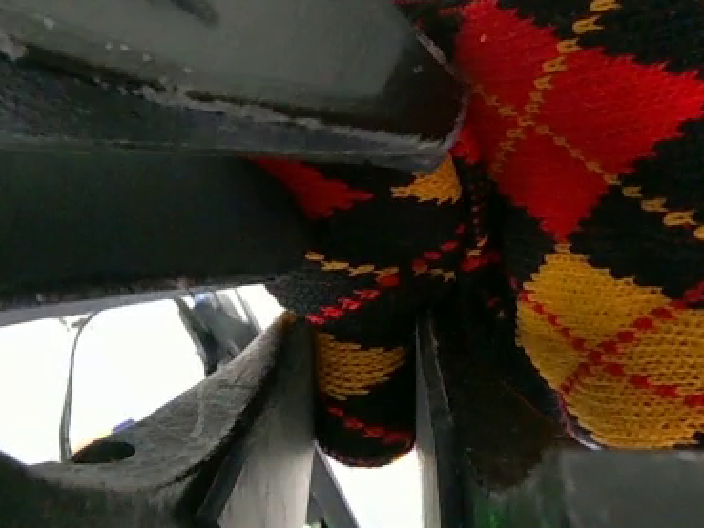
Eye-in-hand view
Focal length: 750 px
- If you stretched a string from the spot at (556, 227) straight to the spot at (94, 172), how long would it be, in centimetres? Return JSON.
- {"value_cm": 6.3}
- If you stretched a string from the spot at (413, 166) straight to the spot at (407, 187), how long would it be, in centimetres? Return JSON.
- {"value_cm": 1.4}
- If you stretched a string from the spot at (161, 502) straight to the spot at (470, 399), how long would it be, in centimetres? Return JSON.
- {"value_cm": 4.9}
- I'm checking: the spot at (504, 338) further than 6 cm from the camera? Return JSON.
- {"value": true}
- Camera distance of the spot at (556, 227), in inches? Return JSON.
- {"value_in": 4.2}
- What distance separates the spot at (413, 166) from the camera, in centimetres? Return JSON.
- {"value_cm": 9.7}
